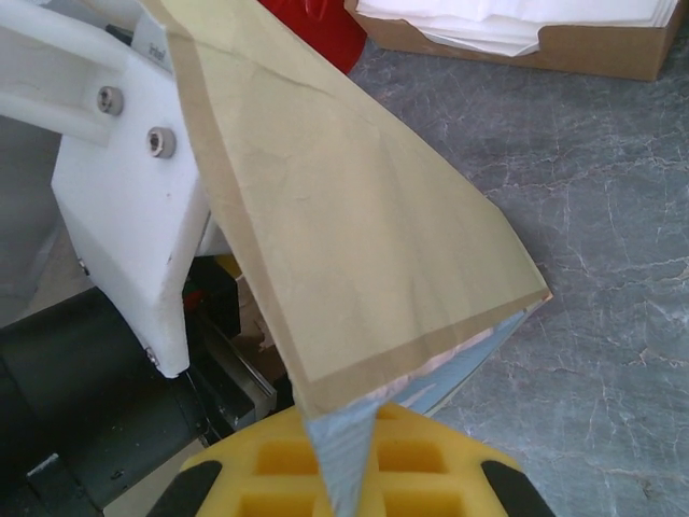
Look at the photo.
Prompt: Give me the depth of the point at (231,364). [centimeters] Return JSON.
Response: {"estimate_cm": 10.8}

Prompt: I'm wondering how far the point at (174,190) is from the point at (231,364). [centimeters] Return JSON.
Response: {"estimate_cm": 5.0}

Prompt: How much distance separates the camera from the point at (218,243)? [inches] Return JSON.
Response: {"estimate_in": 3.7}

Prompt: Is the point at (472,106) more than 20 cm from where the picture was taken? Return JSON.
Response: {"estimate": true}

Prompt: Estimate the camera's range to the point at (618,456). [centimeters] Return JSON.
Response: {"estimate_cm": 24.4}

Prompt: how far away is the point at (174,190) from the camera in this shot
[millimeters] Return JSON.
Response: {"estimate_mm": 78}

